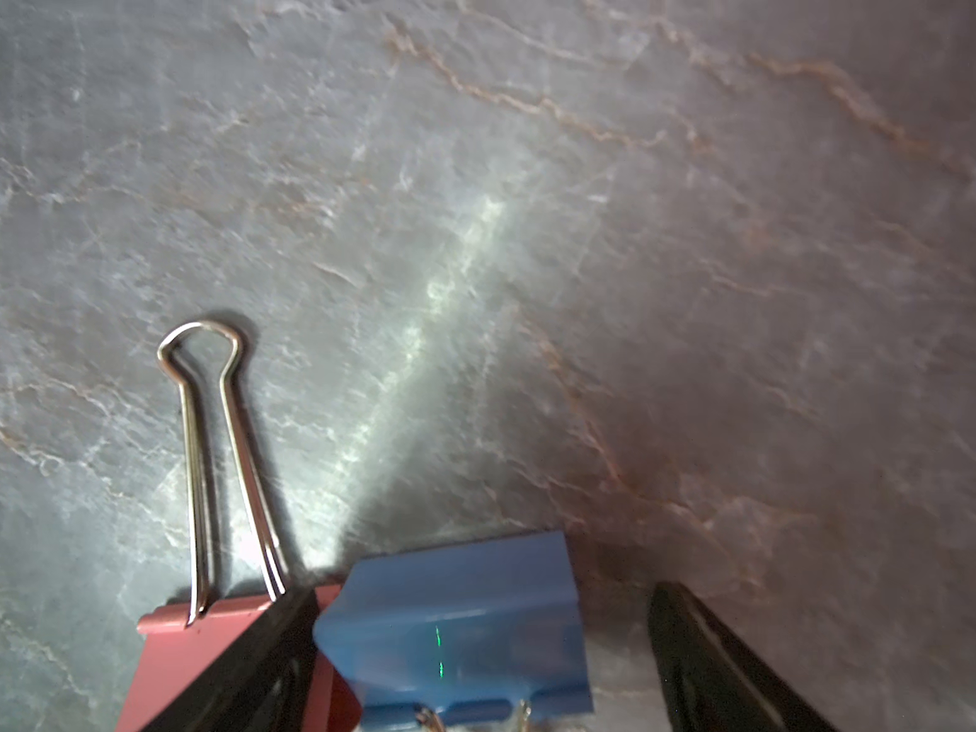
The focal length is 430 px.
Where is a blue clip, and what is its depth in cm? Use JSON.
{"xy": [458, 627], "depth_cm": 8.1}
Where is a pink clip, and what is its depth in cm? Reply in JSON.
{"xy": [188, 656], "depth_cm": 10.1}
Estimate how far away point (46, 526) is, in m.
0.115
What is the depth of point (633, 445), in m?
0.098
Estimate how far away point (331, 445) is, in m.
0.105
